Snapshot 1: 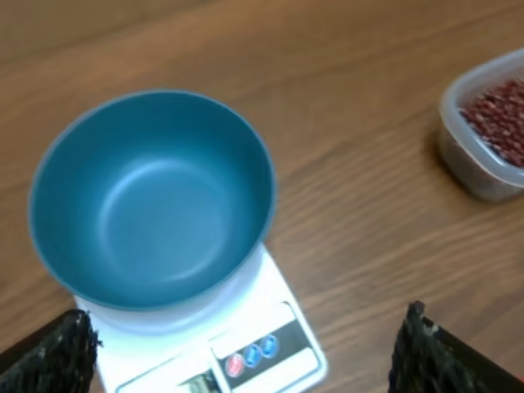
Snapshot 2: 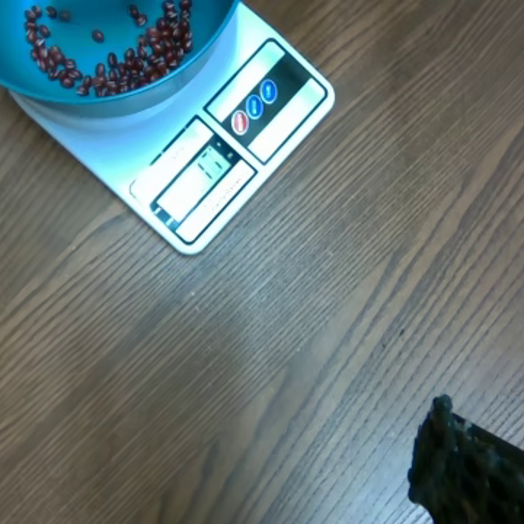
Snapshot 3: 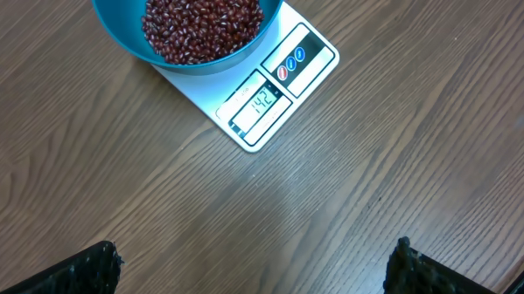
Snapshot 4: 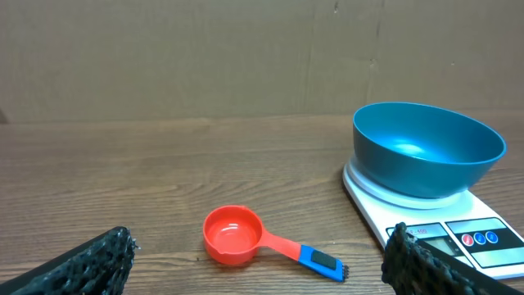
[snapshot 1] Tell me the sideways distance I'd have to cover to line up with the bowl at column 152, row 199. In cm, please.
8.2 cm left

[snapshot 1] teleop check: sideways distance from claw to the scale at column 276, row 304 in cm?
2.0 cm right

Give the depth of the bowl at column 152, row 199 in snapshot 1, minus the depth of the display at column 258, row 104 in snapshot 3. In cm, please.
5.7 cm

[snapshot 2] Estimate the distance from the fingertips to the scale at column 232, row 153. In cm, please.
24.4 cm

